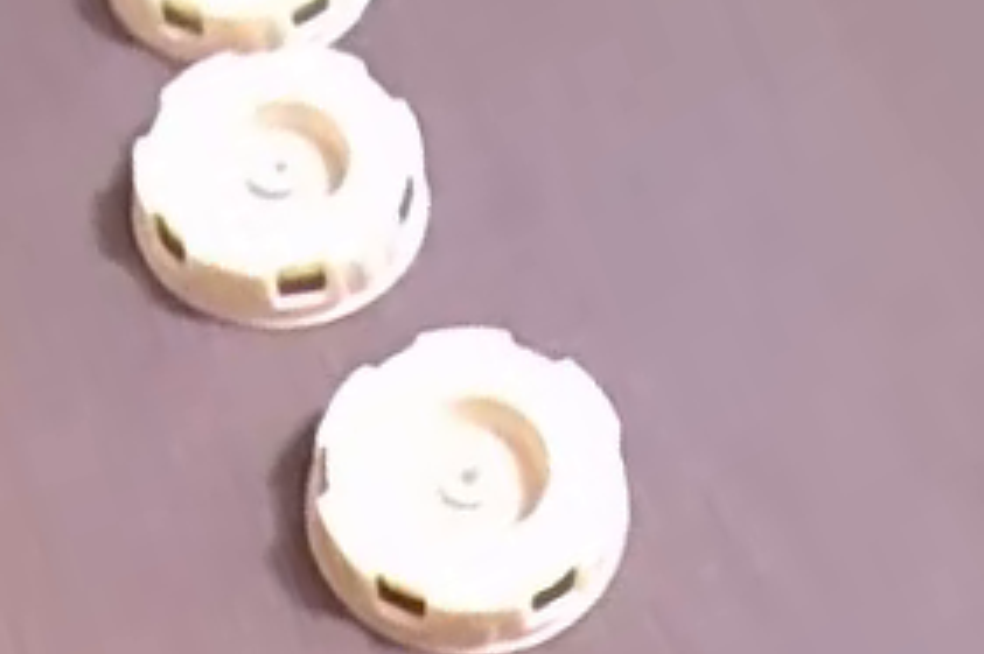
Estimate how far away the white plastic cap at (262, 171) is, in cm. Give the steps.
Endpoints: (129, 186), (429, 186)
Physical size ≈ 6.6 cm
Size in pixels = 429 - 129 = 300 px
Focal length ≈ 1960 px
Distance = focal length · physical size / size in pixels = 1960 · 6.6 / 300 = 43.1 cm
